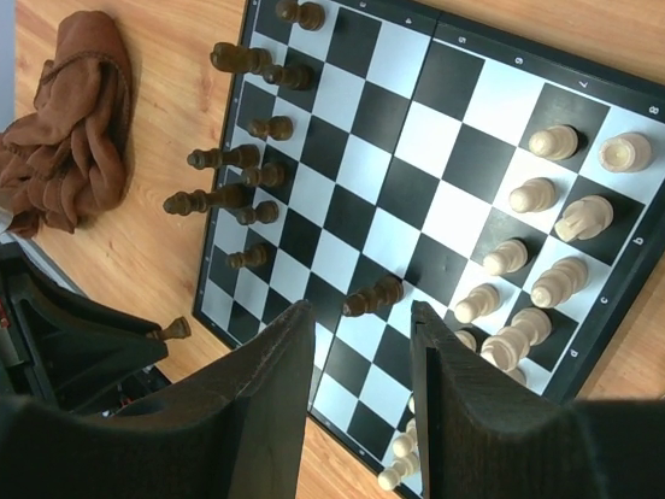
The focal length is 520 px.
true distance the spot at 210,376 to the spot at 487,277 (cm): 20
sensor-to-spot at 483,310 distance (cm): 26
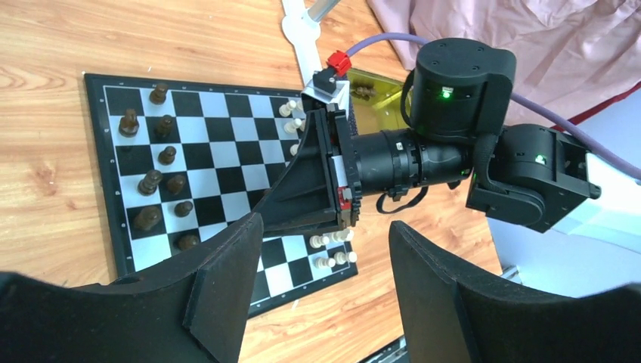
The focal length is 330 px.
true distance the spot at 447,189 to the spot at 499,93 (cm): 49
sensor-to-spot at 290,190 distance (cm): 28
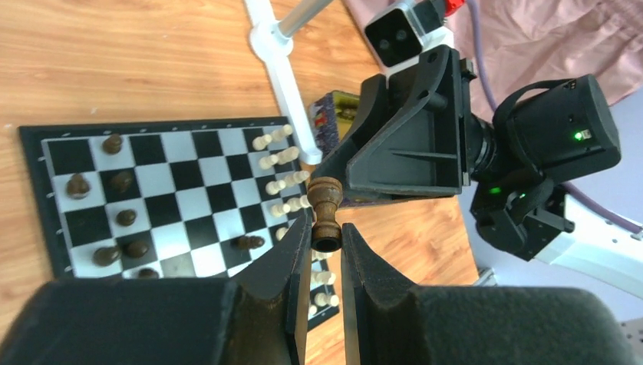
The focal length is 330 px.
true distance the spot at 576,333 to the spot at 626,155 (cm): 80
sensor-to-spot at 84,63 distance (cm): 33
